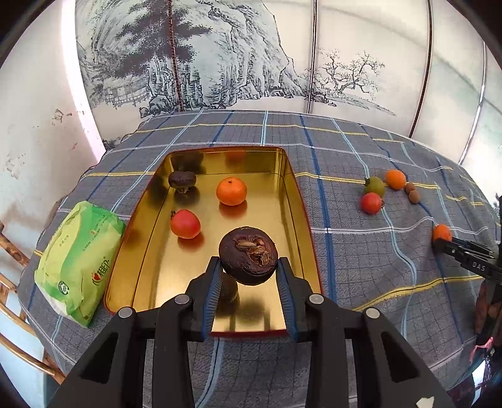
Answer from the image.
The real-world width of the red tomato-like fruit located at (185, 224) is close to 3 centimeters.
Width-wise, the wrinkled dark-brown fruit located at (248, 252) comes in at 4 centimeters.
